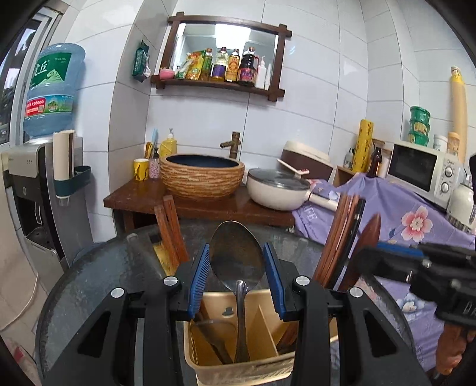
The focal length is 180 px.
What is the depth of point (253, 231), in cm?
57.0
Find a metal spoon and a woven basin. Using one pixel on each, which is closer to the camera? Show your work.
Metal spoon: pixel (236, 258), depth ≈ 11.1 cm
Woven basin: pixel (202, 175), depth ≈ 64.2 cm
Comparison: 11.1 < 64.2
Closer to the camera: metal spoon
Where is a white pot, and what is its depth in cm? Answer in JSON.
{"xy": [277, 190], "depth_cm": 67.7}
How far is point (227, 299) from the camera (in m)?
0.147
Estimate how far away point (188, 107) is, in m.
0.926
